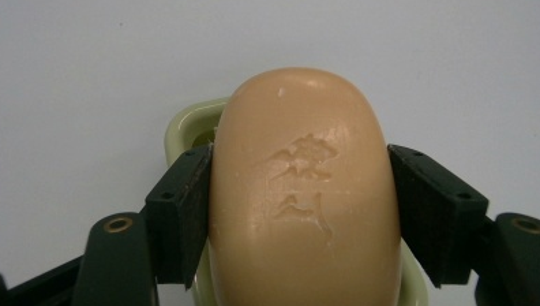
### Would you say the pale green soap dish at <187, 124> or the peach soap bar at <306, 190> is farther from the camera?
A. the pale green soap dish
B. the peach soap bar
A

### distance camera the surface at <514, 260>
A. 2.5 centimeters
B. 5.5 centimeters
B

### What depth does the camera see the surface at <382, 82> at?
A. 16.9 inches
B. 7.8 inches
B

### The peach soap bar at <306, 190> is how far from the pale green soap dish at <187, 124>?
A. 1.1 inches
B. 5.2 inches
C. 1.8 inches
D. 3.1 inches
D

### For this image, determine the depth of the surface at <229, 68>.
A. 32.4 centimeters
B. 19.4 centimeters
B

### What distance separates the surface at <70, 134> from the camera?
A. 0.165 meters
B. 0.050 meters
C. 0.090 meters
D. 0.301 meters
A

